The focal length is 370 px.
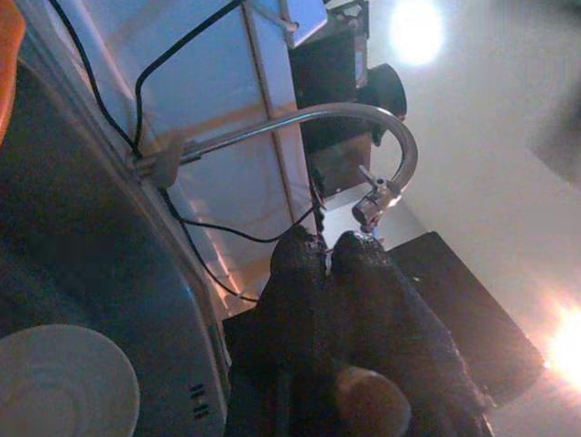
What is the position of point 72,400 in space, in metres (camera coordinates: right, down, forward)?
(-0.215, 0.179, 0.362)

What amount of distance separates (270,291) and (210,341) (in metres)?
0.516

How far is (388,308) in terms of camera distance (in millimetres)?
64

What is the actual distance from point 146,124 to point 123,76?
61 mm

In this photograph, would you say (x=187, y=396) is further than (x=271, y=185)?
No

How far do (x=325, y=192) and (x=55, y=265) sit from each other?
478mm

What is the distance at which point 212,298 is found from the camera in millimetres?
622

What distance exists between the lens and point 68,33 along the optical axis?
360mm

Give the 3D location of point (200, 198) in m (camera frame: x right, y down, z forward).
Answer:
(-0.152, -0.032, 0.623)

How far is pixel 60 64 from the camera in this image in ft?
1.076

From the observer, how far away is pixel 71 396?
0.363 m

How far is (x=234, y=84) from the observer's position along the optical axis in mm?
483

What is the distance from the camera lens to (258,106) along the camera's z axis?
50.8 centimetres

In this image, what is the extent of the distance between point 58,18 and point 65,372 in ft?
1.116

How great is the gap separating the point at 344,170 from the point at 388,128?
0.937 feet

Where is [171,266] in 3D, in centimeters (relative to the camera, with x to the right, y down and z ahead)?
(-17.5, 7.1, 54.5)

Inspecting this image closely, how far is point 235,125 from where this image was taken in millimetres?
514

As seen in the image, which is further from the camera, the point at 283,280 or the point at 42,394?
the point at 42,394

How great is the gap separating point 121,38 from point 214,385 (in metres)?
0.446

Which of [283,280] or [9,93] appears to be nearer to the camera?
[283,280]

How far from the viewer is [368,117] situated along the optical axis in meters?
0.453

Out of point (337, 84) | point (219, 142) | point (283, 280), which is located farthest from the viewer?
point (337, 84)

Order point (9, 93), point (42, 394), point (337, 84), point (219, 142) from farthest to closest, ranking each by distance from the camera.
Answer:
point (337, 84), point (219, 142), point (42, 394), point (9, 93)
